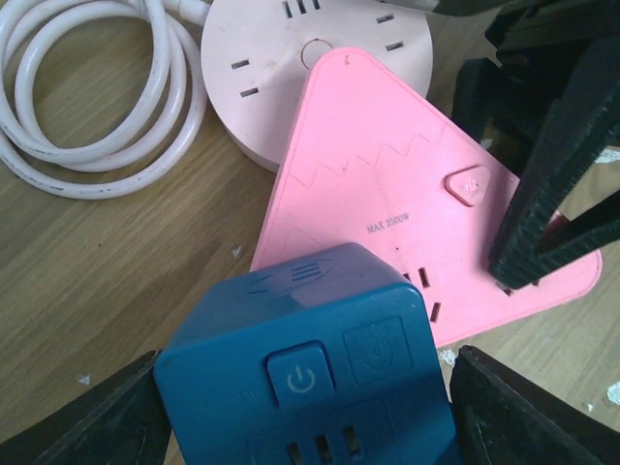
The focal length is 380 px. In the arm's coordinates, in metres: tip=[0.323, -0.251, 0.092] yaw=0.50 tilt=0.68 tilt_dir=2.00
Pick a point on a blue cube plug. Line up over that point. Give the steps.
Blue cube plug: pixel (310, 368)
Going straight down, the gripper lands at: (311, 372)
Offset right in the picture ≈ -0.001 m
Offset up in the picture ≈ 0.004 m
Picture right, in the arm's axes = (cos(yaw), sin(yaw)) = (cos(0.50), sin(0.50)) = (0.878, 0.479)
Picture up, in the arm's axes = (-sin(yaw), cos(yaw)) = (-0.479, 0.878)
Move = offset right · picture right + offset up · picture up = -0.001 · (0.878, 0.479) + 0.004 · (-0.479, 0.878) = (-0.003, 0.003) m
Goal = tip + move = (0.323, -0.251) + (-0.003, 0.003) = (0.320, -0.248) m
Distance to move = √((-0.003)² + 0.003²) = 0.004 m
Lined up already (within 0.02 m)? 0.004 < 0.02, so yes
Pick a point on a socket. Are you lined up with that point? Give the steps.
Socket: pixel (387, 184)
Going straight down, the gripper lands at: (311, 372)
Offset right in the picture ≈ 0.029 m
Offset up in the picture ≈ 0.059 m
Picture right, in the arm's axes = (cos(yaw), sin(yaw)) = (cos(0.50), sin(0.50)) = (0.878, 0.479)
Picture up, in the arm's axes = (-sin(yaw), cos(yaw)) = (-0.479, 0.878)
Move = offset right · picture right + offset up · picture up = 0.029 · (0.878, 0.479) + 0.059 · (-0.479, 0.878) = (-0.003, 0.066) m
Goal = tip + move = (0.323, -0.251) + (-0.003, 0.066) = (0.320, -0.185) m
Distance to move = √((-0.003)² + 0.066²) = 0.066 m
Lined up (within 0.02 m)? 0.066 ≥ 0.02, so no
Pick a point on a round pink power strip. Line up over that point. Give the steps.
Round pink power strip: pixel (281, 48)
Going straight down, the gripper lands at: (311, 372)
Offset right in the picture ≈ -0.008 m
Offset up in the picture ≈ 0.127 m
Picture right, in the arm's axes = (cos(yaw), sin(yaw)) = (cos(0.50), sin(0.50)) = (0.878, 0.479)
Picture up, in the arm's axes = (-sin(yaw), cos(yaw)) = (-0.479, 0.878)
Move = offset right · picture right + offset up · picture up = -0.008 · (0.878, 0.479) + 0.127 · (-0.479, 0.878) = (-0.068, 0.108) m
Goal = tip + move = (0.323, -0.251) + (-0.068, 0.108) = (0.255, -0.143) m
Distance to move = √((-0.068)² + 0.108²) = 0.128 m
Lined up already (within 0.02 m)? 0.128 ≥ 0.02, so no
